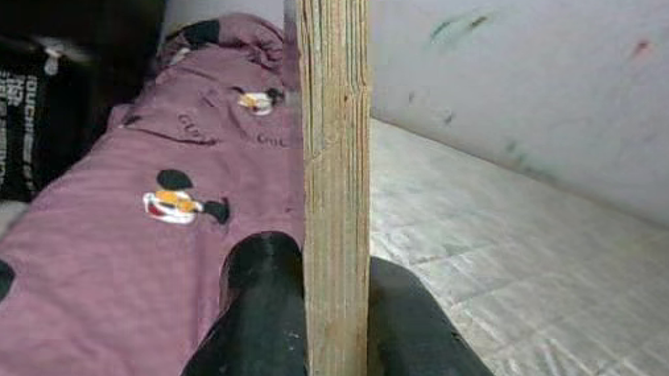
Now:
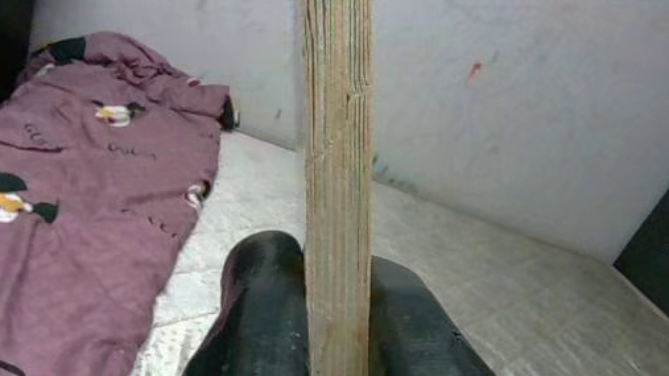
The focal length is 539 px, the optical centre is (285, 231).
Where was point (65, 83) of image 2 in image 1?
[205, 69]
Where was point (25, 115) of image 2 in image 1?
[177, 105]
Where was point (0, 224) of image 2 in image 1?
[179, 226]
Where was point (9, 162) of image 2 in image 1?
[172, 157]
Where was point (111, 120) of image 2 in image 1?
[255, 109]
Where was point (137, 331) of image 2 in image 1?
hidden
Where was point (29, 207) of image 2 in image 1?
[200, 206]
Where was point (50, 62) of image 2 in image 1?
[185, 46]
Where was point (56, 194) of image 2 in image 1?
[220, 191]
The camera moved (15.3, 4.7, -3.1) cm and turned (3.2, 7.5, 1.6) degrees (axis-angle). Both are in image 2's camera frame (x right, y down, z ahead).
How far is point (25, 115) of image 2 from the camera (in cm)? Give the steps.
Same point in image 1: (177, 105)
Lens distortion: small
Without the rotation = (177, 105) rotated by (-3.2, -7.5, -1.6) degrees = (100, 137)
Disparity in x = 100 - 25 = 75 px
Pixels from centre = 100 - 285 = -185 px
Depth = (focal length × move right - pixels from centre × move ahead) / disparity = (539 × 15.3 - (-185) × (-3.1)) / 75 = (8246.7 - 573.5) / 75 = 7673.2 / 75 = 102.3 cm
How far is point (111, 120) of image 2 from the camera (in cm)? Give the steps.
Same point in image 1: (255, 109)
Lens distortion: small
Without the rotation = (255, 109) rotated by (-3.2, -7.5, -1.6) degrees = (181, 140)
Disparity in x = 181 - 111 = 70 px
Pixels from centre = 181 - 285 = -104 px
Depth = (focal length × move right - pixels from centre × move ahead) / disparity = (539 × 15.3 - (-104) × (-3.1)) / 70 = (8246.7 - 322.4) / 70 = 7924.3 / 70 = 113.2 cm
